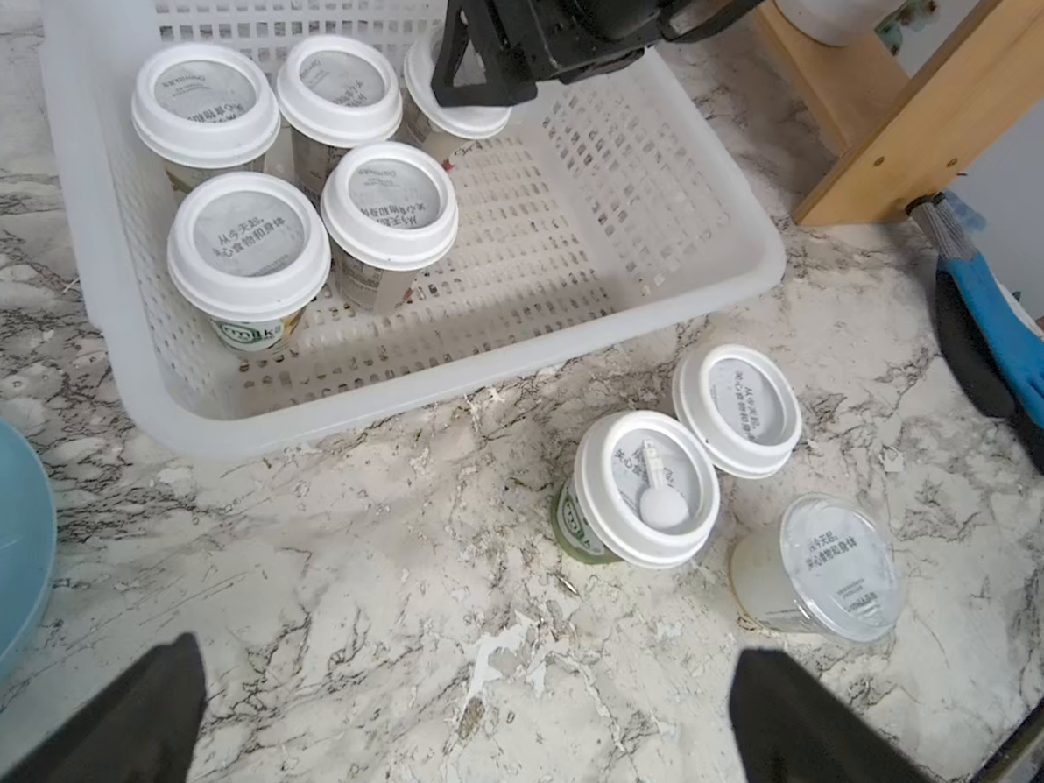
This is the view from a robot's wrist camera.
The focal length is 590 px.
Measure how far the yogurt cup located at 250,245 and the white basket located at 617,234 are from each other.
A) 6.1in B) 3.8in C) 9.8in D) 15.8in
C) 9.8in

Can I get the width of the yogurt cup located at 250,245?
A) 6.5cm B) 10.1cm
A) 6.5cm

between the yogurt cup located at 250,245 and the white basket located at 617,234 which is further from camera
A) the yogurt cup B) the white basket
B) the white basket

